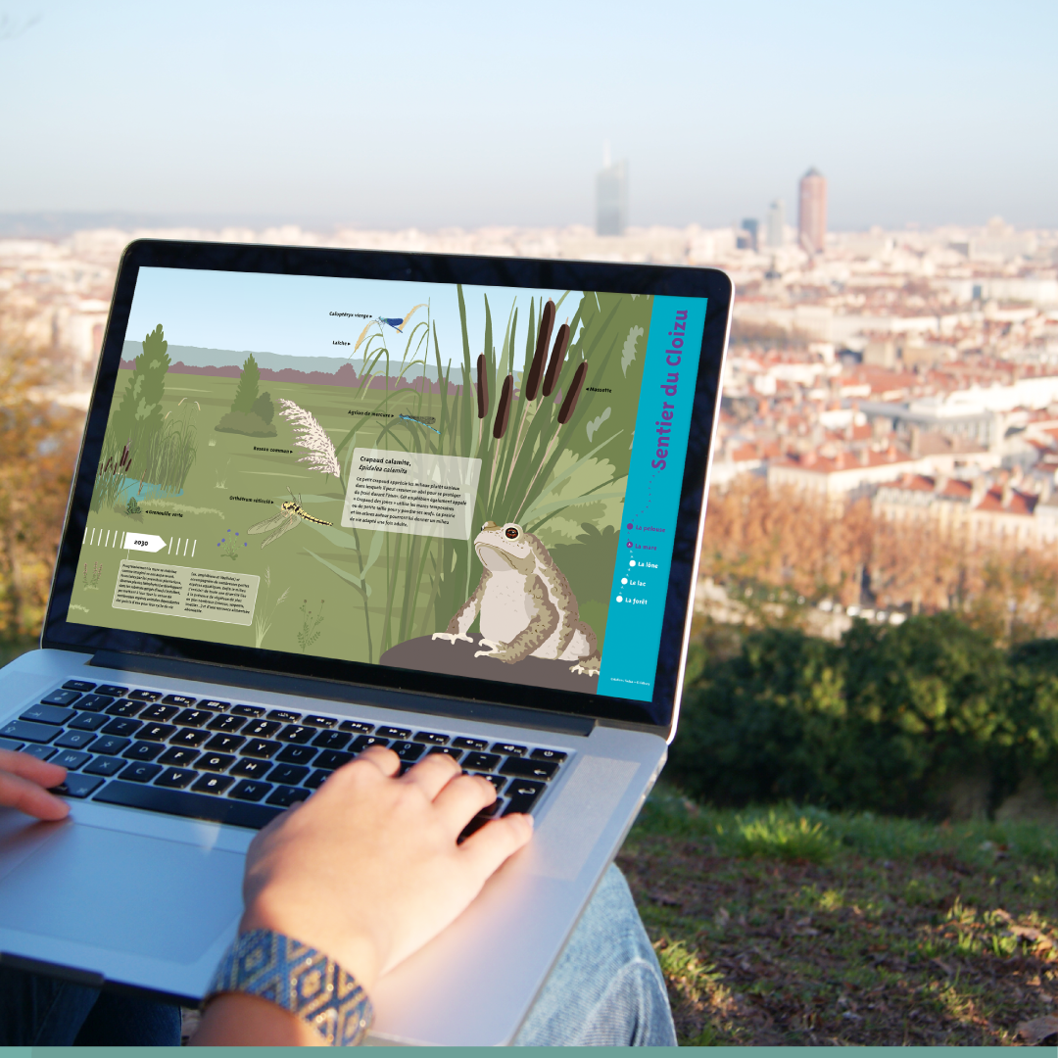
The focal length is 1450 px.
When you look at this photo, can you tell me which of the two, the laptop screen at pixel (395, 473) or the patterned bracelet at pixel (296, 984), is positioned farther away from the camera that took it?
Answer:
For the laptop screen at pixel (395, 473) versus the patterned bracelet at pixel (296, 984), the deeper object is the laptop screen.
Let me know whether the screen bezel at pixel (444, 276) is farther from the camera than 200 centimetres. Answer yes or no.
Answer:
no
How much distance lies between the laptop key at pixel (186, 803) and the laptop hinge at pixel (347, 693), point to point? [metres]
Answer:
distance from the laptop key at pixel (186, 803) to the laptop hinge at pixel (347, 693) is roughly 0.125 metres
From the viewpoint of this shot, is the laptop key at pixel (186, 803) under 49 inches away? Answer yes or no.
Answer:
yes
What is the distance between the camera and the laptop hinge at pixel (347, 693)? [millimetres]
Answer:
The distance from the camera to the laptop hinge at pixel (347, 693) is 788 millimetres.
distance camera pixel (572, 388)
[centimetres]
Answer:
Looking through the camera, pixel (572, 388) is about 78.3 centimetres away.
